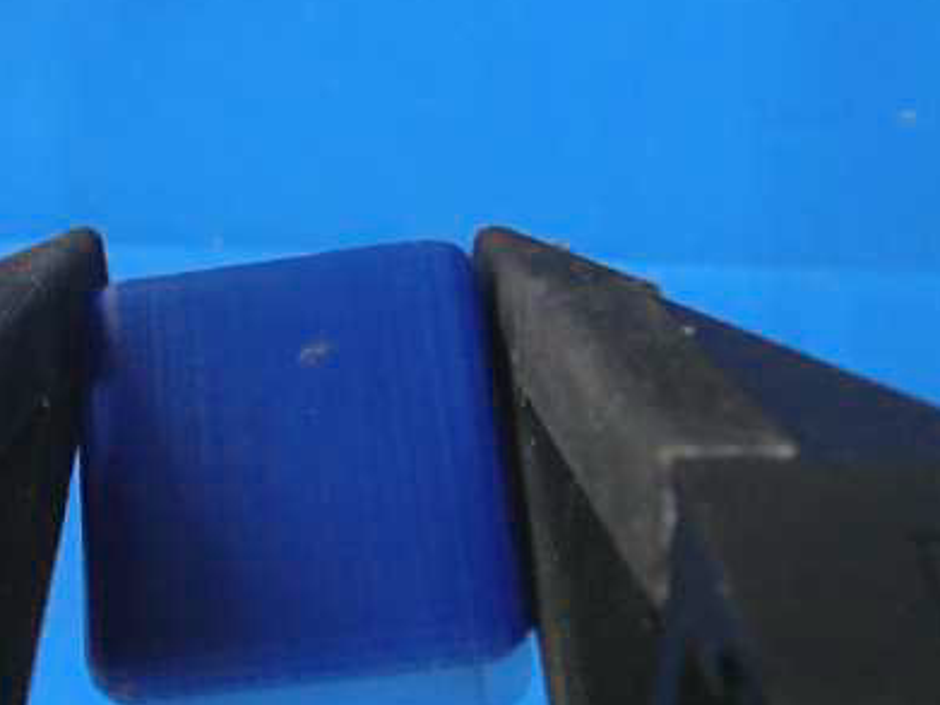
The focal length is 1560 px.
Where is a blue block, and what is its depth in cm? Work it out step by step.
Position in the image: (296, 487)
Opposite edges: (84, 524), (503, 468)
Size in pixels = sqrt((503 - 84)^2 + (524 - 468)^2) = 423 px
Real size ≈ 3.4 cm
Depth = focal length * real size / size in pixels = 1560 * 3.4 / 423 = 12.5 cm
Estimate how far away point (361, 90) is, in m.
0.378
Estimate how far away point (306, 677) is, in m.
0.118
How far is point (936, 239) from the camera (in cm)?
38.6
